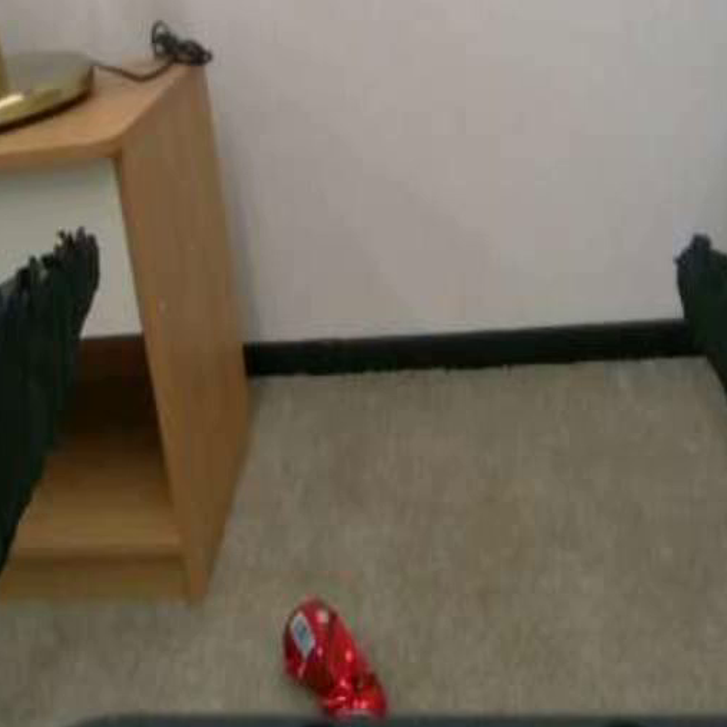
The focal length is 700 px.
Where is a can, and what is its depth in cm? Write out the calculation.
Location: (333, 660)
Opposite edges: (297, 685), (358, 649)
Apparent size = √((358 − 297)² + (685 − 649)²) = 71 px
Actual size ≈ 7.1 cm
Depth = focal length × actual size ÷ apparent size = 700 × 7.1 ÷ 71 = 70.0 cm
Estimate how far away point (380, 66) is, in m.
1.005
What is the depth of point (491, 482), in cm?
93.9
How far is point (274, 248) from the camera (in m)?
1.113
